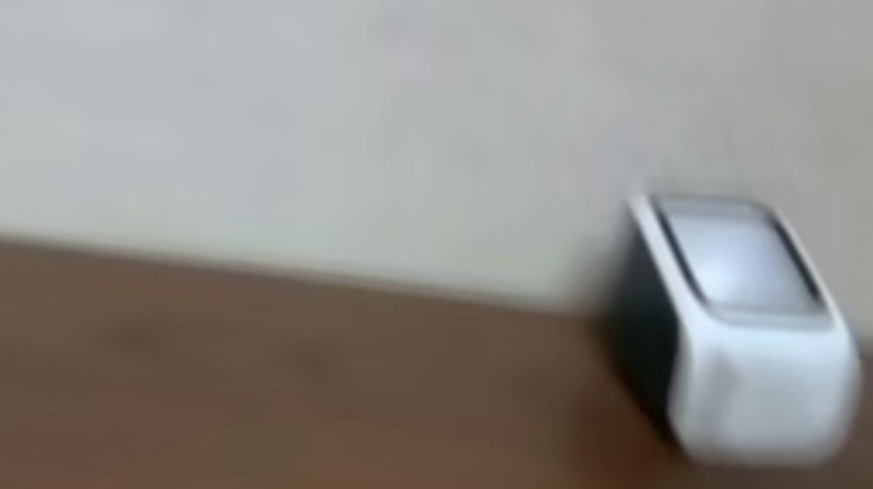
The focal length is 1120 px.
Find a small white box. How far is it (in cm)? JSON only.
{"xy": [734, 350], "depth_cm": 49.7}
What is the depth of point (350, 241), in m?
0.631
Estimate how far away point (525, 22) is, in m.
0.574
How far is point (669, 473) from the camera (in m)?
0.502
